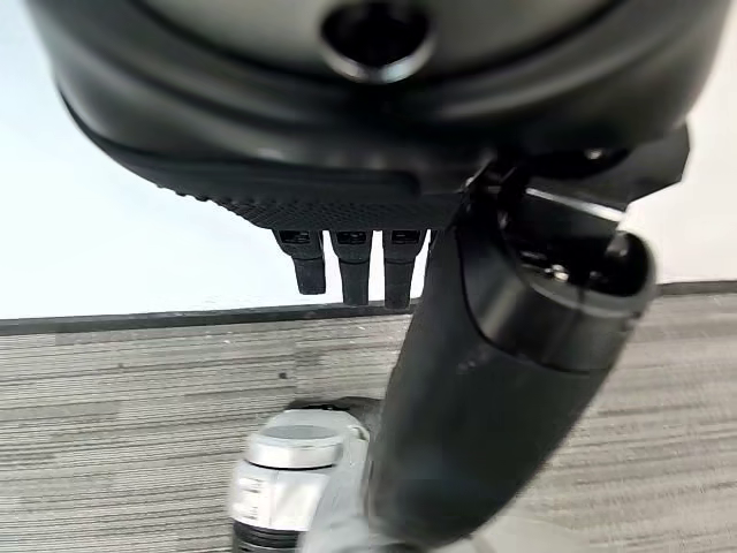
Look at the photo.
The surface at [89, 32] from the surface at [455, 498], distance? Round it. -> The straight-line distance between the surface at [89, 32] and the surface at [455, 498] is 3 inches.
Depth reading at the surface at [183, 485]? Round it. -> From where the picture was taken, the surface at [183, 485] is about 21 inches away.
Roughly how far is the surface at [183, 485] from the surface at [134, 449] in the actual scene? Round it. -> The real-world distance between the surface at [183, 485] and the surface at [134, 449] is approximately 4 inches.
